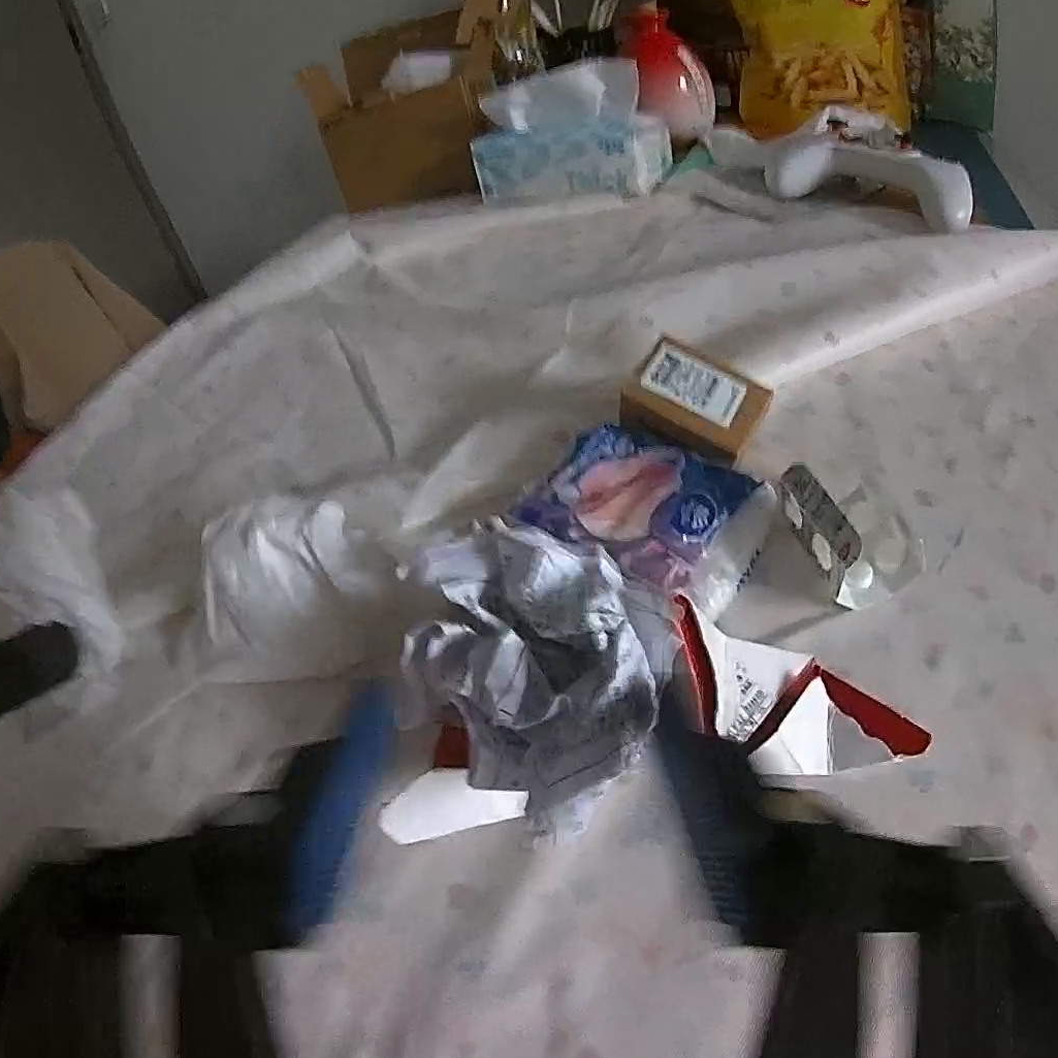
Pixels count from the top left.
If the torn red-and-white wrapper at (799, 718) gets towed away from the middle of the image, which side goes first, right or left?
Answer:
right
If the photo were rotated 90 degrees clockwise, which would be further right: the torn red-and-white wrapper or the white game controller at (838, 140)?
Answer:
the white game controller
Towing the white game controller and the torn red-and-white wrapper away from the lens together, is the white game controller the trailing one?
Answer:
no
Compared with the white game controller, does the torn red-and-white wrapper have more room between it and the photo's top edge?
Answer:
yes
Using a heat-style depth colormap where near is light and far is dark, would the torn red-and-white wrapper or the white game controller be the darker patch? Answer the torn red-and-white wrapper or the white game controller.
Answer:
the white game controller
